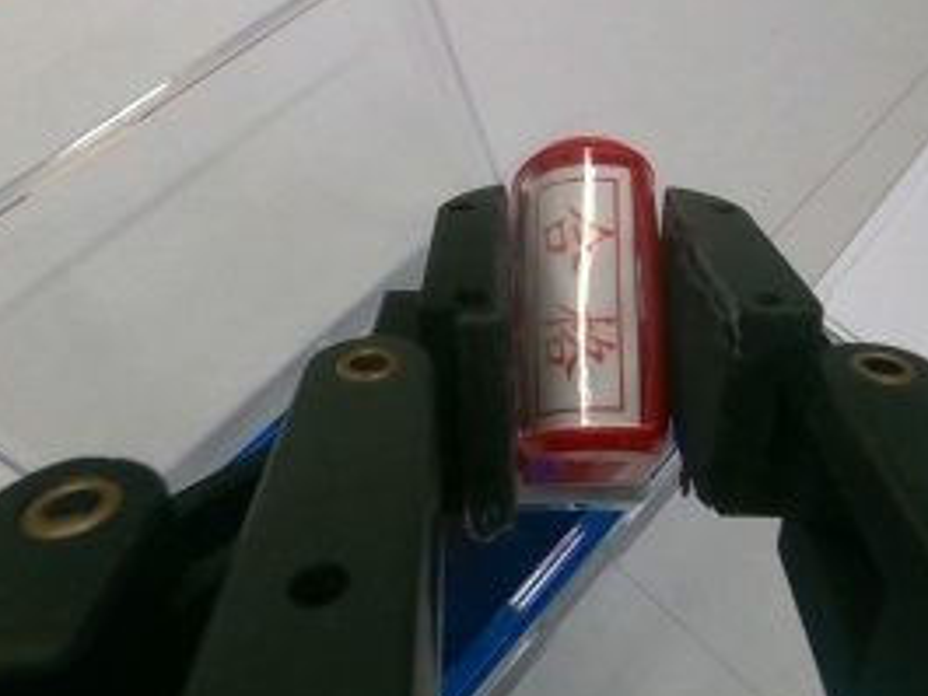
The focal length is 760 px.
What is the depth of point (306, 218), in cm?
24.5
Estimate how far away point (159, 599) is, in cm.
6.2
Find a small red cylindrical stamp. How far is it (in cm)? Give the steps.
Pixel: (586, 239)
Endpoints: (579, 137), (596, 494)
Apparent size = √((596 - 579)² + (494 - 137)²) = 357 px
Real size ≈ 5.0 cm
Distance from the camera = focal length × real size / apparent size = 760 × 5.0 / 357 = 10.6 cm
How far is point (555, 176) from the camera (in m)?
0.107
